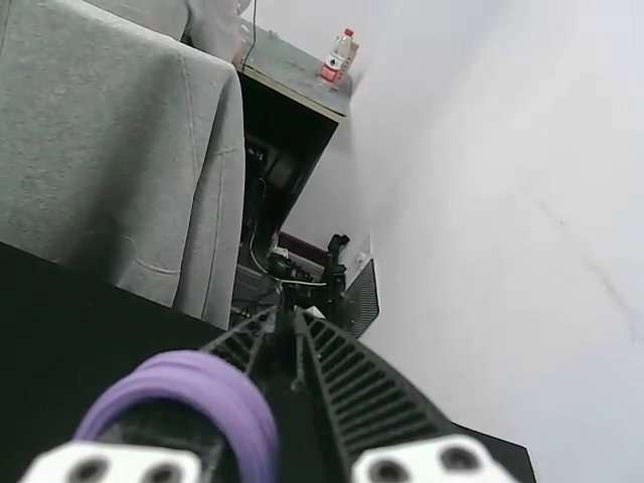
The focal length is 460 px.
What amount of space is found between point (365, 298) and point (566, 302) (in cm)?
79.1

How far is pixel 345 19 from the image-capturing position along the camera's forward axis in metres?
1.630

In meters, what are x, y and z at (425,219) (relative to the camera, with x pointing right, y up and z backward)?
(0.306, 0.049, -1.273)

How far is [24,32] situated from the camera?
546 millimetres

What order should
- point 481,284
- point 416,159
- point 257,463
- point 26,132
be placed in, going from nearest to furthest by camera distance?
point 257,463, point 26,132, point 481,284, point 416,159

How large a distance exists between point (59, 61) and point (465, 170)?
92.5cm

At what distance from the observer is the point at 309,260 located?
6.378 ft

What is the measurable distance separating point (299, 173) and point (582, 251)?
1262 millimetres

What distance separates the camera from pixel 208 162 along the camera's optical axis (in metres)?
0.654

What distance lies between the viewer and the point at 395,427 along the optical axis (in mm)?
91

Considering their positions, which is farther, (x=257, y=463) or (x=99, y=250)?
(x=99, y=250)

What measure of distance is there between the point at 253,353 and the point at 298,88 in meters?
1.371

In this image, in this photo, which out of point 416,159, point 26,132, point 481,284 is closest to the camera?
point 26,132

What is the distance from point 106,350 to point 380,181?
4.650 feet

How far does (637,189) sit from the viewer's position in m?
0.649

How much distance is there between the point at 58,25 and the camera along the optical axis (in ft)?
1.778

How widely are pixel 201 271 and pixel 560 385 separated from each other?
56.6cm

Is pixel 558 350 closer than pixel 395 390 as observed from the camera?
No

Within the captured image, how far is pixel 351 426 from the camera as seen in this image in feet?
0.303

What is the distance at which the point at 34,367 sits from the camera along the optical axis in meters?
0.409

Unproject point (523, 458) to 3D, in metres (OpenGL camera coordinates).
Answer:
(0.281, -0.299, -0.616)

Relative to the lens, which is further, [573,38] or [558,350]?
[573,38]

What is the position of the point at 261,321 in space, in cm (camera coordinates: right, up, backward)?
(-1.6, -2.5, -13.6)
